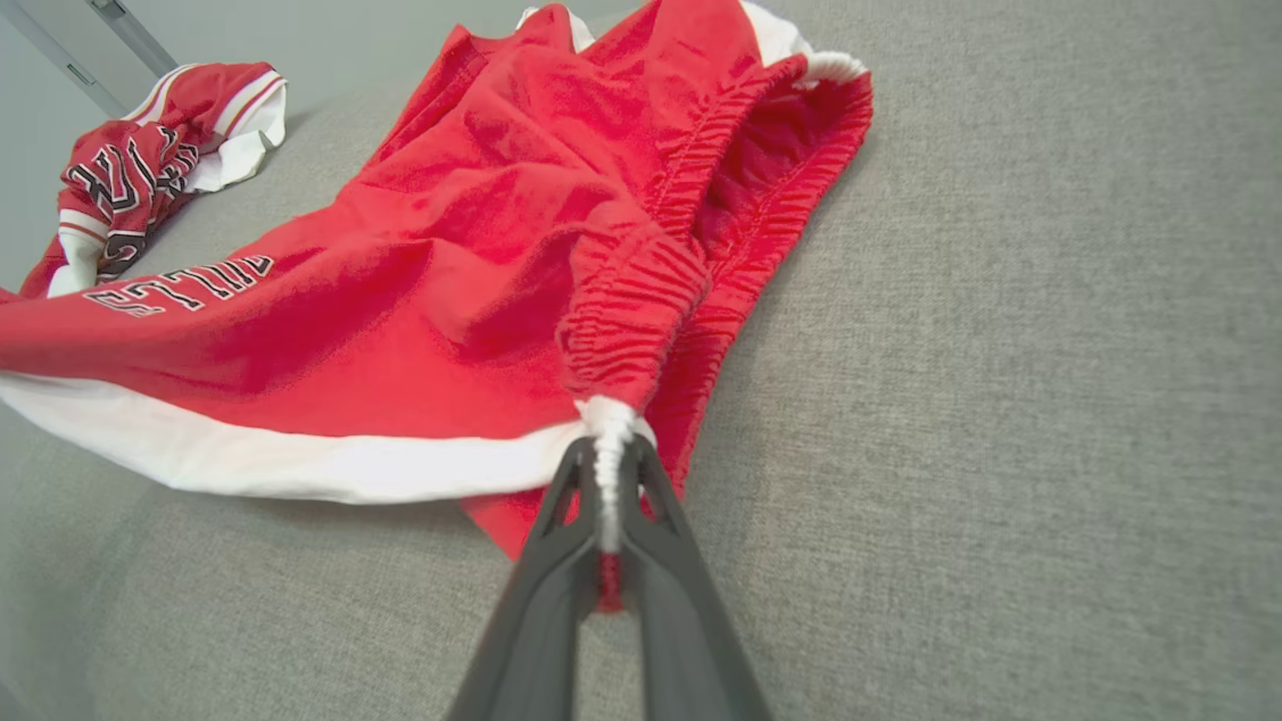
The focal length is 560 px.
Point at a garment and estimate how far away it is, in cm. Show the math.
Position in the image: (495, 311)
Edges: (138, 470), (870, 108)
Apparent size = sqrt((870 - 138)^2 + (470 - 108)^2) = 817 px
True size ≈ 24.3 cm
Depth = focal length * true size / apparent size = 560 * 24.3 / 817 = 16.7 cm
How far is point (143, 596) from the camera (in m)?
0.211
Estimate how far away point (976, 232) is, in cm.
14.1
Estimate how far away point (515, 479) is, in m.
0.136
